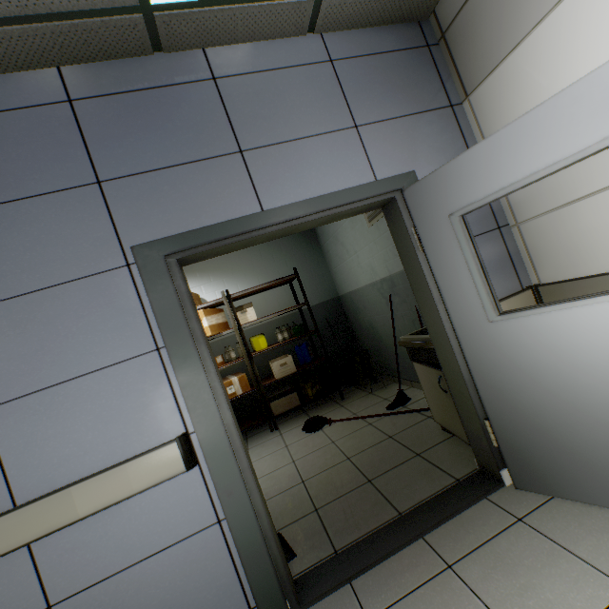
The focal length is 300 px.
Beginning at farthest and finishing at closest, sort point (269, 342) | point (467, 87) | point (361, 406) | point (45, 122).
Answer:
point (269, 342) → point (361, 406) → point (467, 87) → point (45, 122)

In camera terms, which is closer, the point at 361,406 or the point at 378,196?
the point at 378,196

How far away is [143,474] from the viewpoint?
1.53 meters

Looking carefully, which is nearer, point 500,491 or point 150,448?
point 150,448

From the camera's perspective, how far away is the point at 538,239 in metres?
2.11

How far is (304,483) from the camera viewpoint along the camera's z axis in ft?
9.52

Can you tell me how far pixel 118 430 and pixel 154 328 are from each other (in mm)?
546

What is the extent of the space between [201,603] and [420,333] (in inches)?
98.6

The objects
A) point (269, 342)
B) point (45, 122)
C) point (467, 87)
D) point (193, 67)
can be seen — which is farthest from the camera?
point (269, 342)

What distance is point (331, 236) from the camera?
5.27 meters

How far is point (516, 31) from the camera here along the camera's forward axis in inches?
71.8

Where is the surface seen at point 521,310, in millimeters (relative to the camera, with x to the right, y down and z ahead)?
(1181, 34, 1653)

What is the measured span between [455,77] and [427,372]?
2.34 meters

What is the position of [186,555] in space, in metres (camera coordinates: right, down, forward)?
(-0.61, 1.30, 1.58)

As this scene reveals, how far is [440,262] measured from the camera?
1910 millimetres

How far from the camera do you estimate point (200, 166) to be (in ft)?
5.95

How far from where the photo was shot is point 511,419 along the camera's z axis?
1.83 meters

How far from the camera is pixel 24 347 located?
5.00ft

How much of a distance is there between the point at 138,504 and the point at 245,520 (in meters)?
0.55

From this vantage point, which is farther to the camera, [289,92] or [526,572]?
[289,92]

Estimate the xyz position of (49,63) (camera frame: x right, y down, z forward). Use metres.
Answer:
(-1.40, -1.32, 1.67)

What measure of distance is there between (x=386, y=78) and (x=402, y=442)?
3107 millimetres

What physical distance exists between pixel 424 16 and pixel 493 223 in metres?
1.62
